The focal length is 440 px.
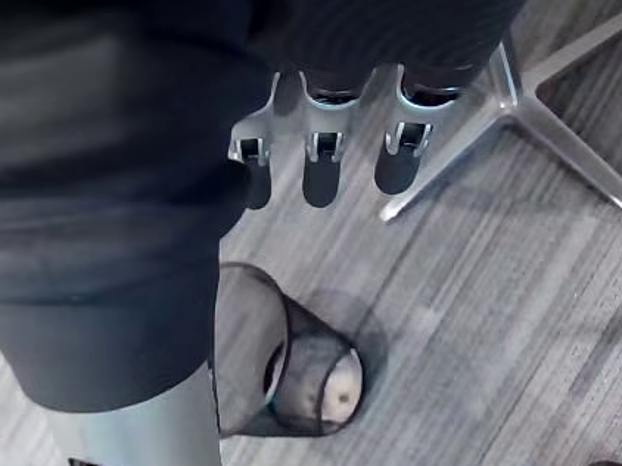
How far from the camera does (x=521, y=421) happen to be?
57.2 centimetres

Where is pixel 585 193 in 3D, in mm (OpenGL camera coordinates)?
(353, 47, -641)

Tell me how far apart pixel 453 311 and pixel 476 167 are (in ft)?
0.733

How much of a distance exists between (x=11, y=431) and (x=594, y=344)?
128.4 centimetres

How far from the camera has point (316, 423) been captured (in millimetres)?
625

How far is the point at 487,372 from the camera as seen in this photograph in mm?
606

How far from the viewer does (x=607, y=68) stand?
2.267 feet

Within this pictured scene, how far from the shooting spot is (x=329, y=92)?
127 mm

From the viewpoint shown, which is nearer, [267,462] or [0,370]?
[267,462]

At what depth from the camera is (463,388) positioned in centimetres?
60.9

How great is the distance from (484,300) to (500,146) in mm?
232

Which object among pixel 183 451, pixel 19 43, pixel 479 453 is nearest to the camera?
pixel 19 43

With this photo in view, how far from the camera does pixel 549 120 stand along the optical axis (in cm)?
66.9

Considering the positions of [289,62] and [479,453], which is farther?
[479,453]

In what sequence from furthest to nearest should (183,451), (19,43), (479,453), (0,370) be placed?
(0,370) → (479,453) → (183,451) → (19,43)

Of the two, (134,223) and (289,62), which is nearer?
(134,223)

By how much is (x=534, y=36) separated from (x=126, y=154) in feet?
2.794

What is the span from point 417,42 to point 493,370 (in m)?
0.617

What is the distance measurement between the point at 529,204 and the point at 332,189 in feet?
1.793

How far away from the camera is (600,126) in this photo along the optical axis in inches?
26.21

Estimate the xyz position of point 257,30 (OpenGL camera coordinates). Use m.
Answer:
(-0.006, 0.023, -0.053)

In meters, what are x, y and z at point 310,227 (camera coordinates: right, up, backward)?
(-0.003, 0.009, -0.830)

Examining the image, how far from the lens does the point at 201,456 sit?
6.0cm
